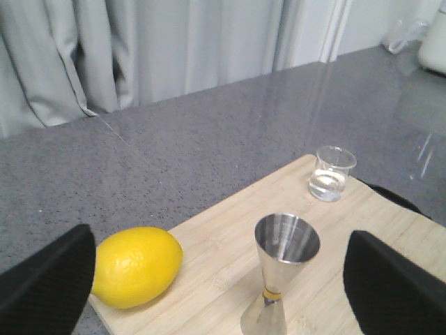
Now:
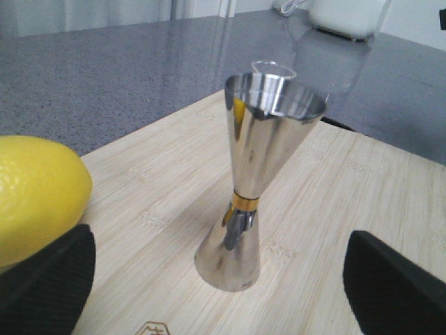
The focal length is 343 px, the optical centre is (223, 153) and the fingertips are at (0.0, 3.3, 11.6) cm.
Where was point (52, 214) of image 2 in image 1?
[157, 279]
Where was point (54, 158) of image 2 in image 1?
[161, 246]
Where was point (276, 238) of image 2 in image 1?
[305, 312]
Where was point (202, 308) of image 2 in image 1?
out of view
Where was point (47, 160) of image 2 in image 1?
[155, 248]
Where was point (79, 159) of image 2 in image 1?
[175, 240]
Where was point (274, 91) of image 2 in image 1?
[287, 238]
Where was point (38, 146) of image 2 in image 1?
[151, 237]
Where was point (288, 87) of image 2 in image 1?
[297, 233]
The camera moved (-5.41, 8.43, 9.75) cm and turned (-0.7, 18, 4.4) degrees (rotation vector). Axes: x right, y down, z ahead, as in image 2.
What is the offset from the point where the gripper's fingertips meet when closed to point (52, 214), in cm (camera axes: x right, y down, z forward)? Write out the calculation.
In image 1: (157, 279)
Lens distortion: small
Without the rotation = (157, 279) rotated by (0.7, -18, -4.4) degrees = (46, 298)
Shift in y = 298 − 214 = 84 px
Pixels from centre = 298 − 153 = 145 px
Depth = (focal length × move down − pixels from centre × move ahead) / shift = (343 × 8.43 − 145 × 9.75) / 84 = (2891.49 − 1413.75) / 84 = 1477.74 / 84 = 17.6 cm
Right of the camera = (x − centre x) × depth / focal length = (52 − 223) × 17.6 / 343 = -8.8 cm
Down from the camera = (y − centre y) × depth / focal length = (214 − 153) × 17.6 / 343 = 3.1 cm
From the fingertips = (right, down, depth) − fingertips = (-8.8, 3.1, 17.6) − (0.0, 3.3, 11.6) = (-8.8, -0.2, 6.0) cm
Between the fingers? no
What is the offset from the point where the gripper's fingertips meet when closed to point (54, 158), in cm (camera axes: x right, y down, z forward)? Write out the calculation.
In image 1: (161, 246)
Lens distortion: small
Without the rotation = (161, 246) rotated by (0.7, -18, -4.4) degrees = (48, 261)
Shift in y = 261 − 158 = 103 px
Pixels from centre = 261 − 153 = 108 px
Depth = (focal length × move down − pixels from centre × move ahead) / shift = (343 × 8.43 − 108 × 9.75) / 103 = (2891.49 − 1053) / 103 = 1838.49 / 103 = 17.8 cm
Right of the camera = (x − centre x) × depth / focal length = (54 − 223) × 17.8 / 343 = -8.8 cm
Down from the camera = (y − centre y) × depth / focal length = (158 − 153) × 17.8 / 343 = 0.3 cm
From the fingertips = (right, down, depth) − fingertips = (-8.8, 0.3, 17.8) − (0.0, 3.3, 11.6) = (-8.8, -3.0, 6.2) cm
Between the fingers? no
